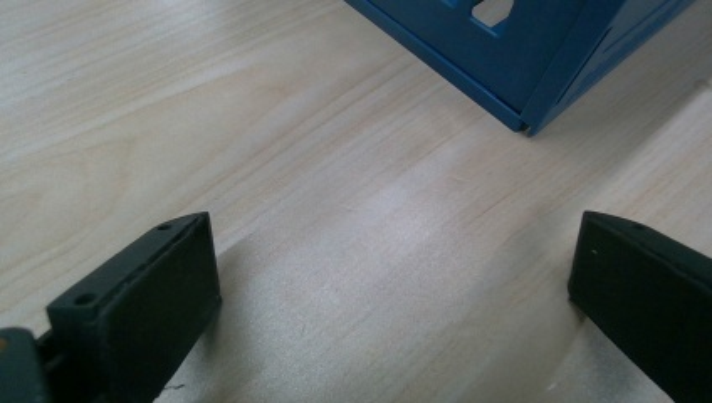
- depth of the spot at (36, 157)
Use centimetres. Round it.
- Approx. 12 cm.
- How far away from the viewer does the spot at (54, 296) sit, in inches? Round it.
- Approx. 4 in.
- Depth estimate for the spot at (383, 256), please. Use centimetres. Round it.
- Approx. 10 cm.
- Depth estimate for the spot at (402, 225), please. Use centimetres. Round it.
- Approx. 11 cm.
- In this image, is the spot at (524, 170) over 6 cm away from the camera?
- Yes.
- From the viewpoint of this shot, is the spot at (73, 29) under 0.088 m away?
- No.
